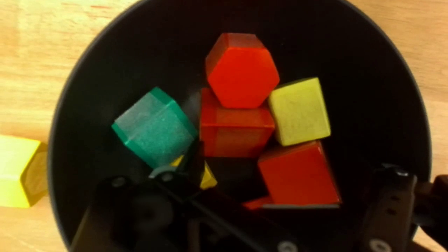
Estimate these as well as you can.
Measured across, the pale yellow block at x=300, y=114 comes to 0.028 m.
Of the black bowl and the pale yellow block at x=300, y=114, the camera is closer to the black bowl.
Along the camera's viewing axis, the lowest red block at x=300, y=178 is 0.148 m out.
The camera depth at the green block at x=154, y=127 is 0.142 m.
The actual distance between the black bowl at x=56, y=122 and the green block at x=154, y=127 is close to 0.047 m.
